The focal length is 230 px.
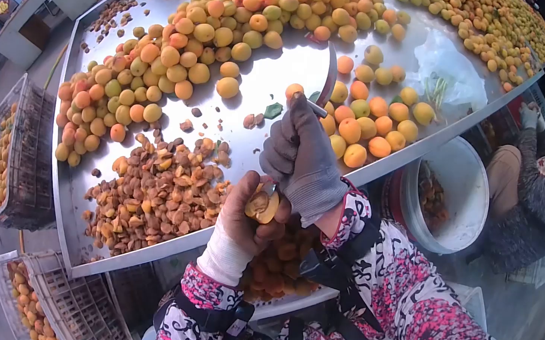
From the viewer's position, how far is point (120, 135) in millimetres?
439

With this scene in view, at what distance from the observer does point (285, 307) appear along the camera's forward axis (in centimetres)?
47.9

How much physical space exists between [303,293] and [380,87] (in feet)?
1.761

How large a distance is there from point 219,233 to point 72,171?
1.730 ft

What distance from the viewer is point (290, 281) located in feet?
1.772

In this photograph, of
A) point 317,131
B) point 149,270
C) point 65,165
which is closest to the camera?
point 317,131

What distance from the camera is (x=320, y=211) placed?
247 millimetres

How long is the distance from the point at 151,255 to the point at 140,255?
0.92 inches

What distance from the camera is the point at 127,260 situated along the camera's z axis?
34.5 centimetres

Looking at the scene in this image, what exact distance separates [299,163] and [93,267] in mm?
459

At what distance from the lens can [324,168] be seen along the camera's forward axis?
0.230 m

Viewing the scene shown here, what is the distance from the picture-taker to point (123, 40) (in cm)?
56.3

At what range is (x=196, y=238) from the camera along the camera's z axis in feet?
1.208

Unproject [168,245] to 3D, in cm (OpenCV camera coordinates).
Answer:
(-18.0, 13.5, 36.0)

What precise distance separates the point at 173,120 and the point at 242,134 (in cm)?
17.1

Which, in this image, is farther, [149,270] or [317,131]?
[149,270]

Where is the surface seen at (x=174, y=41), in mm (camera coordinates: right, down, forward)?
(-198, -272, 394)

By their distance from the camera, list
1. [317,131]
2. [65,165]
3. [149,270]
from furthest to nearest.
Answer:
[149,270], [65,165], [317,131]

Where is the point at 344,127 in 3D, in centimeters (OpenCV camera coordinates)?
(12.8, -7.4, 39.0)

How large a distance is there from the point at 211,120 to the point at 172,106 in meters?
0.124

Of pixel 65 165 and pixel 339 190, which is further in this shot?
pixel 65 165

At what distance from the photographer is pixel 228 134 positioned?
447 millimetres
